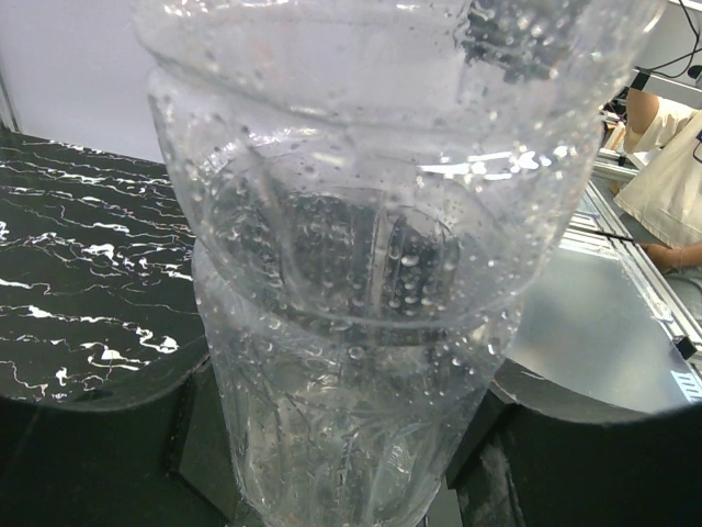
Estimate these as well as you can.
The photo places the point at (269, 447) at a depth of 0.094 metres.
The point at (342, 236) has a depth from the camera of 0.081 metres.
Between the point at (380, 472) and the point at (657, 436), the one lying at greater depth is the point at (380, 472).
